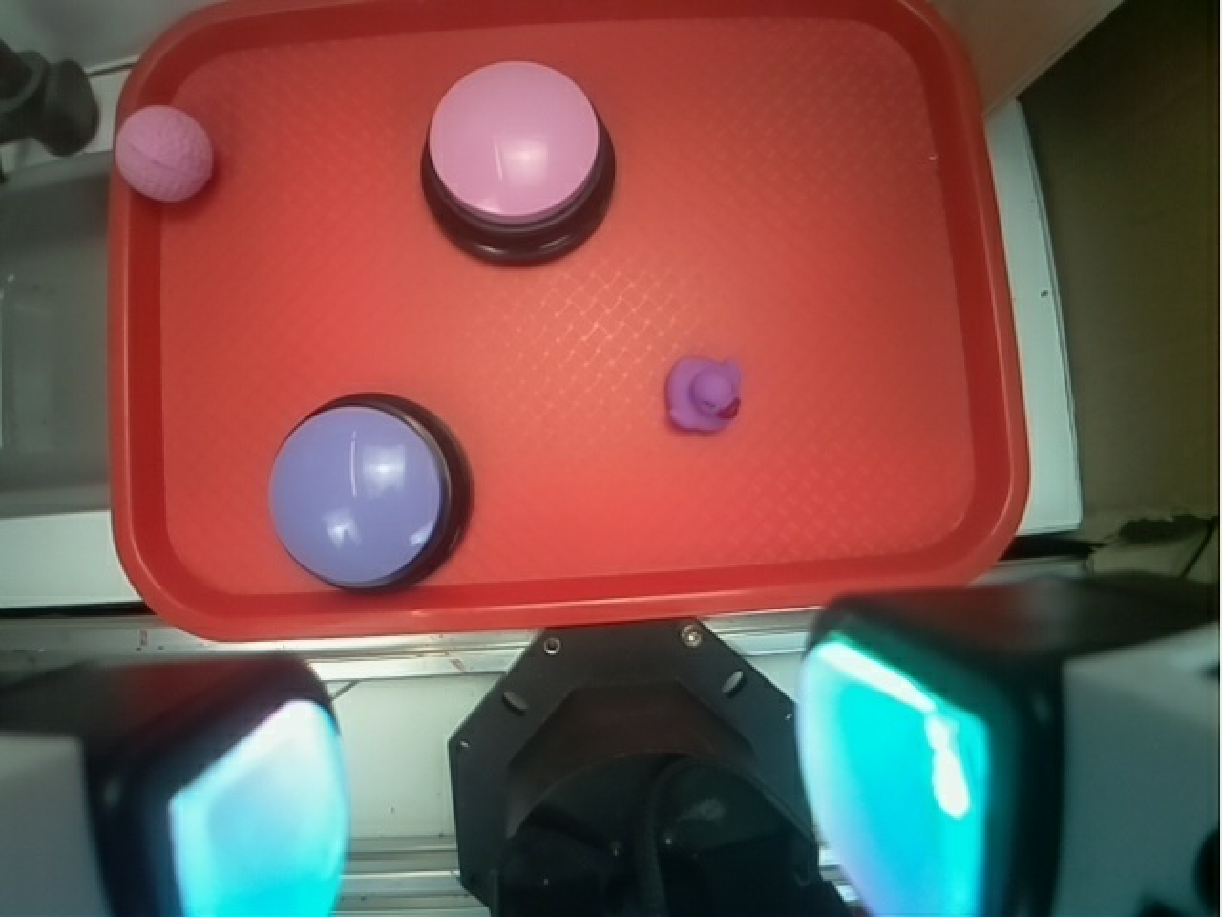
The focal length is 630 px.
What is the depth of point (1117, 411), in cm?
27.1
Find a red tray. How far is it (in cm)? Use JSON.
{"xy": [896, 289], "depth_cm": 28.9}
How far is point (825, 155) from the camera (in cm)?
29.1
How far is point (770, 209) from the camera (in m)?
0.289
